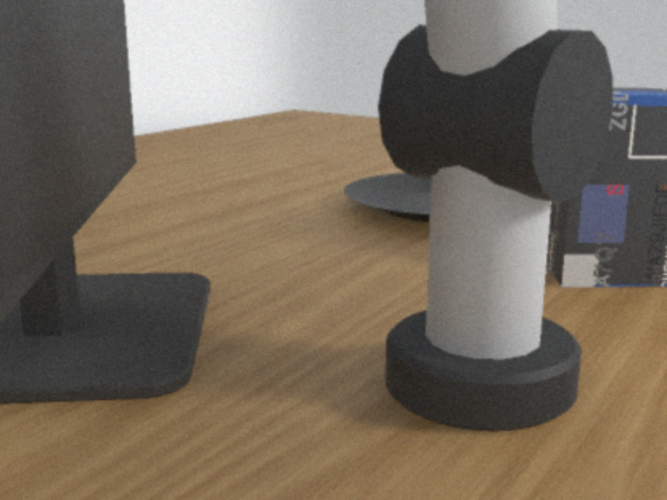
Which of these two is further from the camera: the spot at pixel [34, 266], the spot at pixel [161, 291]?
the spot at pixel [161, 291]

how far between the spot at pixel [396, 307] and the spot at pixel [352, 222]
roughly 267 mm

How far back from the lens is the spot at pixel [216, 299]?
roughly 677 mm

